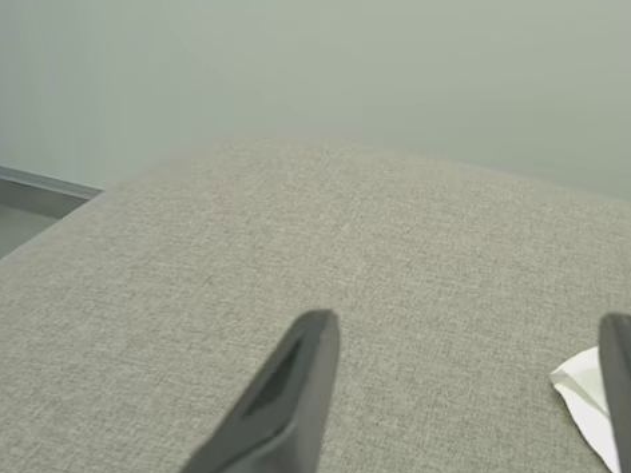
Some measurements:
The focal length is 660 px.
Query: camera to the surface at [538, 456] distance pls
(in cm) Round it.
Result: 22 centimeters
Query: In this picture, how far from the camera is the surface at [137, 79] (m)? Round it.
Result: 0.90 meters
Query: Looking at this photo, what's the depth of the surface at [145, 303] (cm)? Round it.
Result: 31 centimeters
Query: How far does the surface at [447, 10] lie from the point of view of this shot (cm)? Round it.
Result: 71 centimeters
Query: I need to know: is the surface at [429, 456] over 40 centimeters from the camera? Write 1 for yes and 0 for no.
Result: 0
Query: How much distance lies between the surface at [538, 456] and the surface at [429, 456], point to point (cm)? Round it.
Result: 4 centimeters
